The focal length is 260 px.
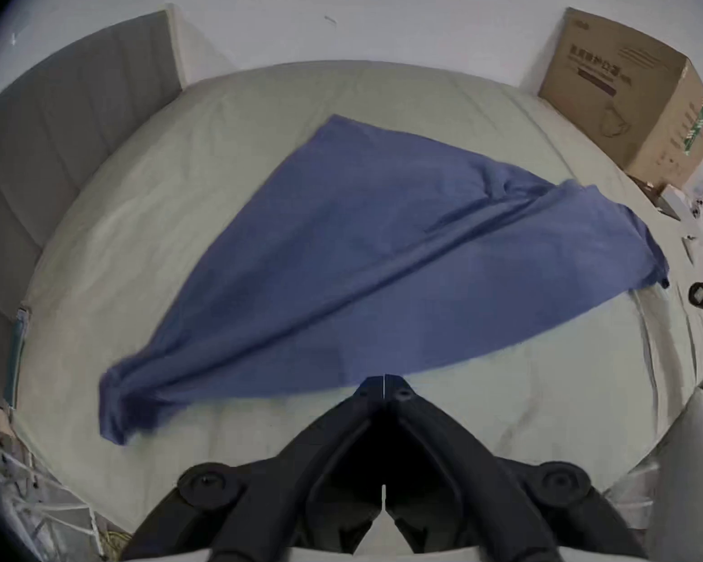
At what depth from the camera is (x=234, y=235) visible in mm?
243

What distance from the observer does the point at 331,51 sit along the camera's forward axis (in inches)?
26.69

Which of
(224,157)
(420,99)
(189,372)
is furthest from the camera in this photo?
(420,99)

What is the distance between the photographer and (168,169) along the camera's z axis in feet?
1.056

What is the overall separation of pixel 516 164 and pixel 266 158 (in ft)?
1.274

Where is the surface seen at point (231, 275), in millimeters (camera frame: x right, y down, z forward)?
(-108, -4, 218)

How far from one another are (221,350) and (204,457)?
8.4 cm

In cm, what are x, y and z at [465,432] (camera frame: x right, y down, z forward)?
(3.4, 4.8, 6.5)

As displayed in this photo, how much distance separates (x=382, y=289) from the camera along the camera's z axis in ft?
0.675

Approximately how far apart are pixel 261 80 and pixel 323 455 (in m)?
0.831

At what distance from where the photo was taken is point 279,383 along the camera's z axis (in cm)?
17.1

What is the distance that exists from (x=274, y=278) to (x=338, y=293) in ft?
0.191

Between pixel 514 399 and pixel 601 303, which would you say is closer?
pixel 514 399

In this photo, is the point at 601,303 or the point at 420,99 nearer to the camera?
the point at 601,303

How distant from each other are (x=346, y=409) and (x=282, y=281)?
0.147 meters

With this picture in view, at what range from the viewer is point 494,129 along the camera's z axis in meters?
0.401

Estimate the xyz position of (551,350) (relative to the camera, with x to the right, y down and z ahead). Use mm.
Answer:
(176, 65, 177)

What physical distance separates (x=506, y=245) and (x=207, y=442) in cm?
31.9

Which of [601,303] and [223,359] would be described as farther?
[601,303]

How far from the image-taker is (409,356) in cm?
18.0

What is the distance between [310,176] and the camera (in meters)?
0.291

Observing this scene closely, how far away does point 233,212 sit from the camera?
0.261 meters

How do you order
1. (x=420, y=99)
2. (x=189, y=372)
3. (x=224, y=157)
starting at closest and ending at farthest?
(x=189, y=372) → (x=224, y=157) → (x=420, y=99)
